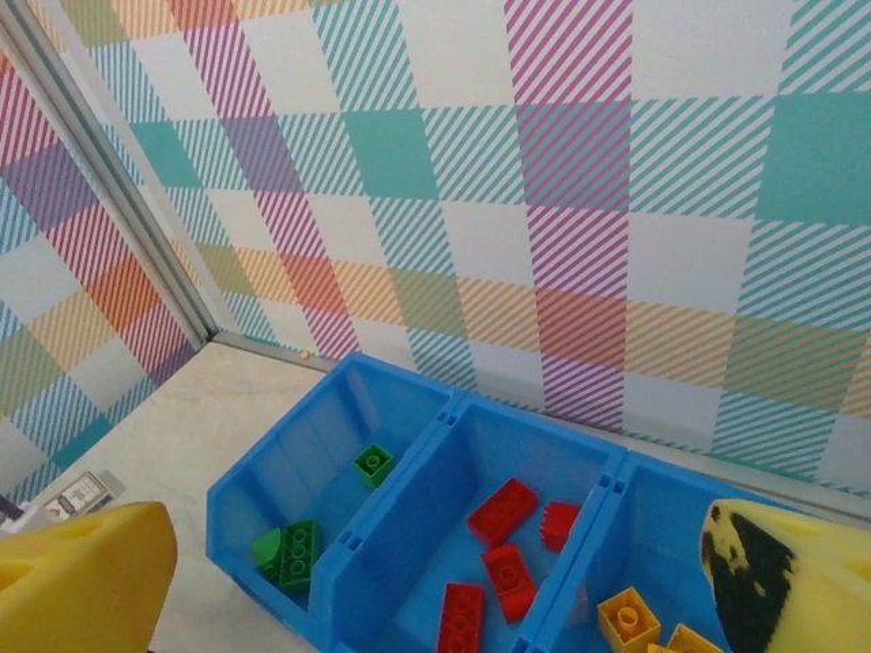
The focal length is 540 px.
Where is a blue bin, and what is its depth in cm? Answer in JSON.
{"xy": [415, 544], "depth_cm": 47.4}
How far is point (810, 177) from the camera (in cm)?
35.0
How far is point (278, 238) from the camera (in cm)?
67.6
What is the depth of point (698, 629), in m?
0.409
